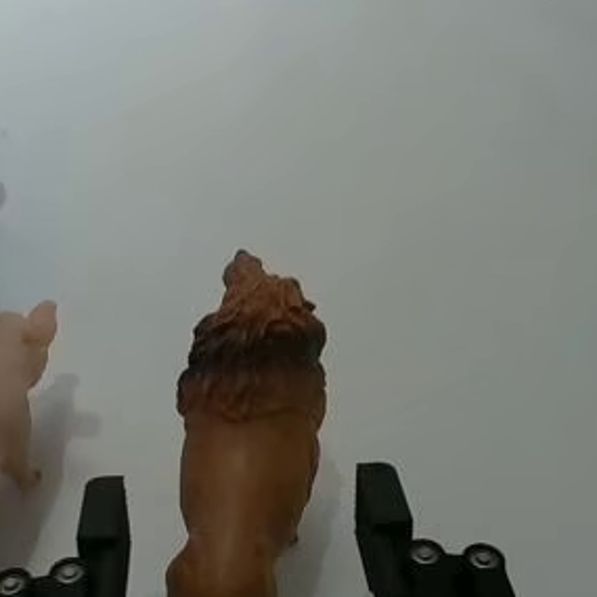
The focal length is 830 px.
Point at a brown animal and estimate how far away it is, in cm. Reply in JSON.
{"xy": [252, 382], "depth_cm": 16.7}
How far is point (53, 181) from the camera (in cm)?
32.7
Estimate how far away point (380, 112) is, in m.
0.361
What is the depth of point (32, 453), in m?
0.236
